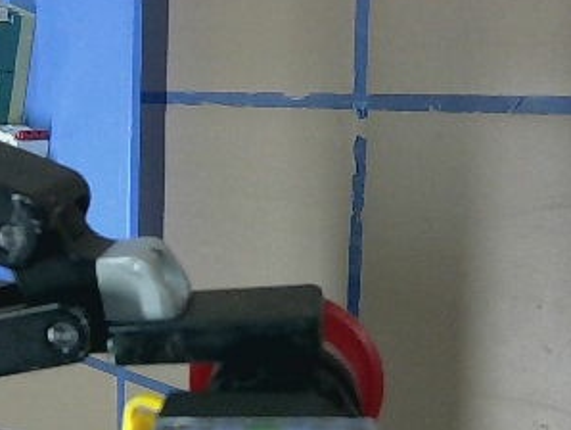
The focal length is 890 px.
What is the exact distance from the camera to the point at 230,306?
16.3 cm

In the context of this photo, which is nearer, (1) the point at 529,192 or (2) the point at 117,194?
(1) the point at 529,192

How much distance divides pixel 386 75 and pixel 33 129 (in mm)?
364

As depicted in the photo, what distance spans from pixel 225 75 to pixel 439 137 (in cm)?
17.9

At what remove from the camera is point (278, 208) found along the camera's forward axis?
631 mm

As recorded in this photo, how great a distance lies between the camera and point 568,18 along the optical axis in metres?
0.491

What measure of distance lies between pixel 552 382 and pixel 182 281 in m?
0.396

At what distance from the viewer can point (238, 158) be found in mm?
650

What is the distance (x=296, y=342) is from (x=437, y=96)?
40.6 cm

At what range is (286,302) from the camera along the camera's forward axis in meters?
0.164

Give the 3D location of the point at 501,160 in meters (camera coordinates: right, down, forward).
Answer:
(0.121, -0.031, 0.522)

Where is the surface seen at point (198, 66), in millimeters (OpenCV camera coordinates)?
(-65, -111, 666)

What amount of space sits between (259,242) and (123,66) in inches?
7.65

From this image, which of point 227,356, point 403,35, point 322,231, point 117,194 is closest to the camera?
point 227,356

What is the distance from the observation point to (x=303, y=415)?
0.452 ft

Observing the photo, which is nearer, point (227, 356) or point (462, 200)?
point (227, 356)

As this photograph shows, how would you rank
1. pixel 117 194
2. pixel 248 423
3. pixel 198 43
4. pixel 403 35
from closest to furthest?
pixel 248 423 < pixel 403 35 < pixel 198 43 < pixel 117 194

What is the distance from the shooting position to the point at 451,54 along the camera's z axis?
1.757 ft

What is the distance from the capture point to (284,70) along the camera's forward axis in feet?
2.016

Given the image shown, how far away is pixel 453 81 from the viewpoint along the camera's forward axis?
537mm

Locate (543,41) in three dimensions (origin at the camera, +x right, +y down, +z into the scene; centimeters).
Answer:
(13.7, -9.3, 50.0)

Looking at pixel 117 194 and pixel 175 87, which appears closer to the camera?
pixel 175 87

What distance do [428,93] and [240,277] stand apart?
20.1 centimetres
